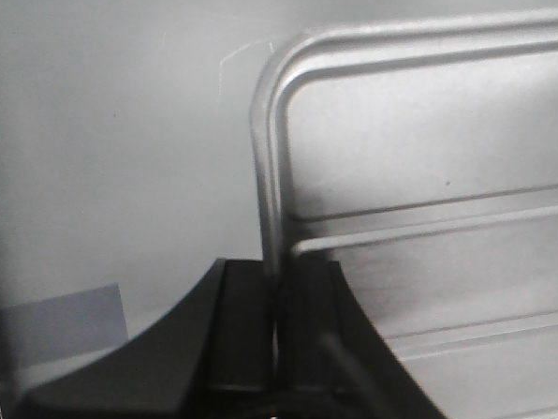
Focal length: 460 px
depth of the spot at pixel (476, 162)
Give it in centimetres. ~13.3 cm
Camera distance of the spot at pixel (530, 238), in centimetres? ~14.2 cm
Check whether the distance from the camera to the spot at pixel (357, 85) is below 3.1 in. Nope
